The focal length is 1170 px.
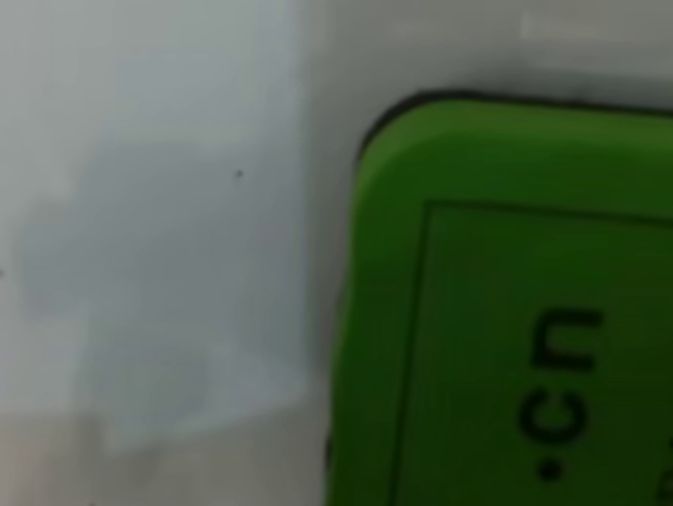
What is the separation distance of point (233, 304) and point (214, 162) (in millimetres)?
18

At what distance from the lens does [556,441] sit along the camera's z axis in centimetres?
11.1

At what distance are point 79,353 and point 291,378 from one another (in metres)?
0.026

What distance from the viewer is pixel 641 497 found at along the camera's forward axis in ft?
0.371

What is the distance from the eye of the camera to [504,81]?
0.435ft

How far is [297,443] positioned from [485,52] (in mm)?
55

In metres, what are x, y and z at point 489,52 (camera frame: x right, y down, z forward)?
(0.017, -0.022, 0.132)

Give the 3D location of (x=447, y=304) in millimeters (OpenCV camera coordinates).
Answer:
(10, 5, 107)

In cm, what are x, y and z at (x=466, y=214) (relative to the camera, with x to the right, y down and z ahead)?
(1.2, -0.3, 10.5)

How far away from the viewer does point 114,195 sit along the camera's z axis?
0.138 meters

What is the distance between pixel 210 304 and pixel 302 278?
12 millimetres

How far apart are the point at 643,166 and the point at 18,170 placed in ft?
0.235

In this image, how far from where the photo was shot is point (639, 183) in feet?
0.342

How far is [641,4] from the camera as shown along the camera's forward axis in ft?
0.429

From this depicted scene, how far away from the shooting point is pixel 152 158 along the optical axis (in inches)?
5.36

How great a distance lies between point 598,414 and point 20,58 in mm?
73

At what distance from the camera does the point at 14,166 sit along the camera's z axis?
0.137 meters

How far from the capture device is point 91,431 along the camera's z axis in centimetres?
15.0
